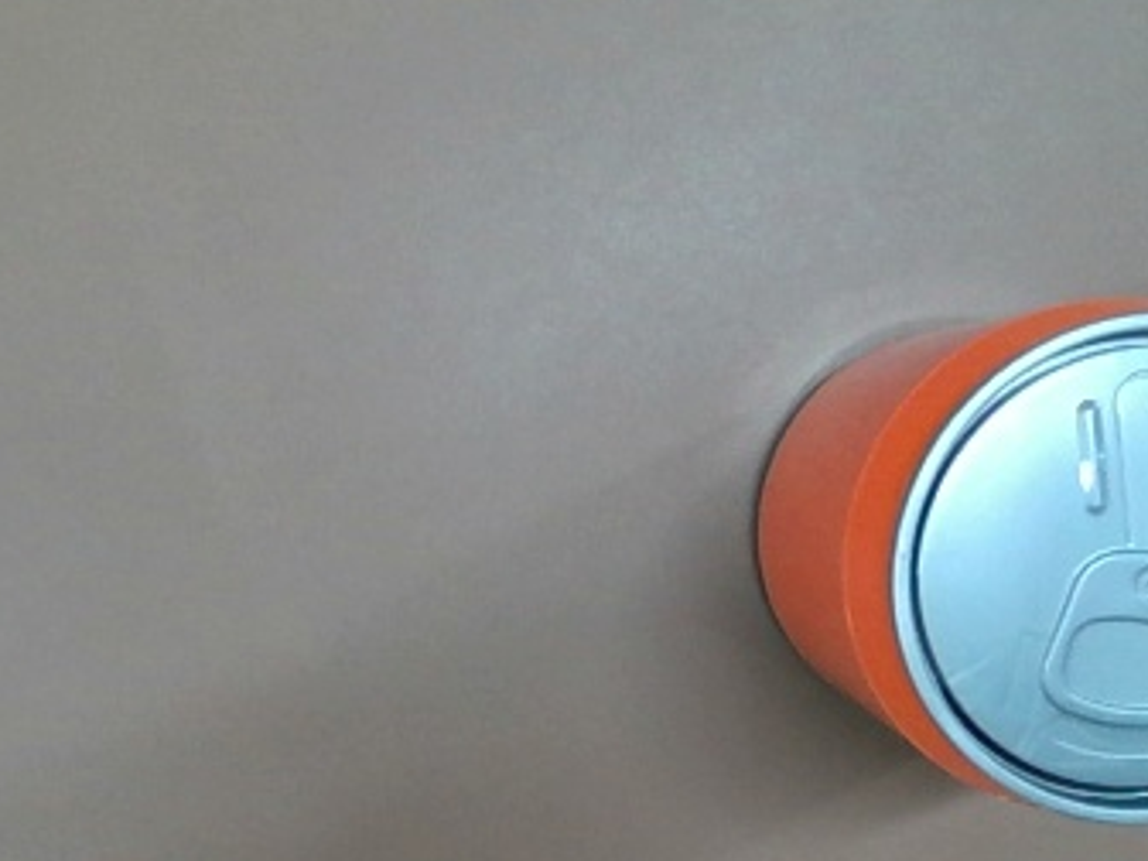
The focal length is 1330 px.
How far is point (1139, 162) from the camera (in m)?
0.590
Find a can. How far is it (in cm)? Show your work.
Location: (1091, 544)
Opposite edges: (1033, 800), (1133, 301)
Size in pixels = √((1133 - 1033)² + (800 - 301)²) = 509 px
True size ≈ 16.3 cm
Distance from the camera = focal length × true size / size in pixels = 1330 × 16.3 / 509 = 42.6 cm
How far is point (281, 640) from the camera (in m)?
0.642
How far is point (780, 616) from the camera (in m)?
0.598
